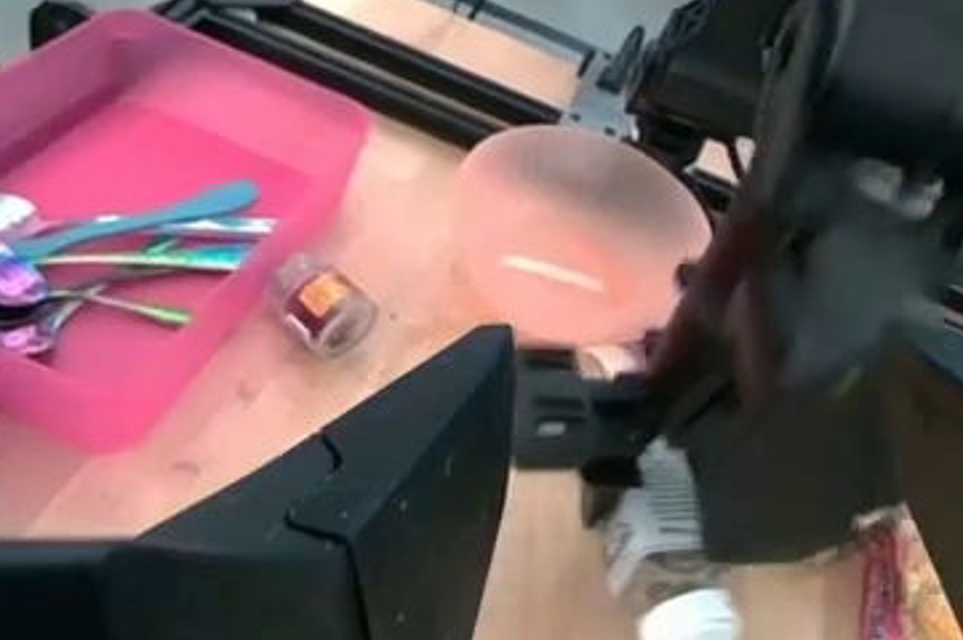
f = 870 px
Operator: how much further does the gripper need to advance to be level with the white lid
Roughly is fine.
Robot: Roughly 20 cm
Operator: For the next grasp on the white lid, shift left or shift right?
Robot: Right
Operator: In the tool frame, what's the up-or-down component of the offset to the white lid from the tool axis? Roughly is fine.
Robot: Down by 26 cm
